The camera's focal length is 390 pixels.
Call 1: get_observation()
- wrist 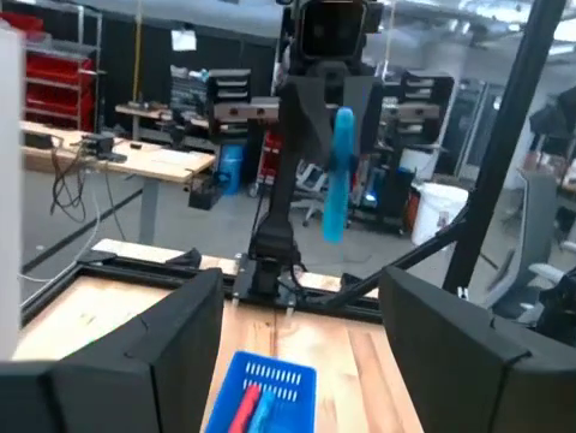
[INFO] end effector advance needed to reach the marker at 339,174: 133 millimetres
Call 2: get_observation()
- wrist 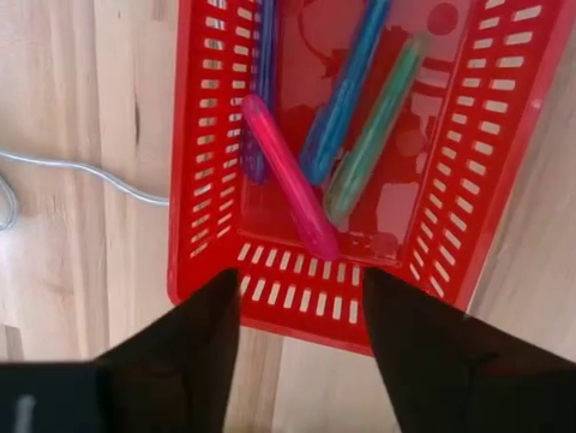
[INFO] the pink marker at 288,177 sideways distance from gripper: left: 2 millimetres
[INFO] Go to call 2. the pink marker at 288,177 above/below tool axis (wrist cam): up: 13 millimetres
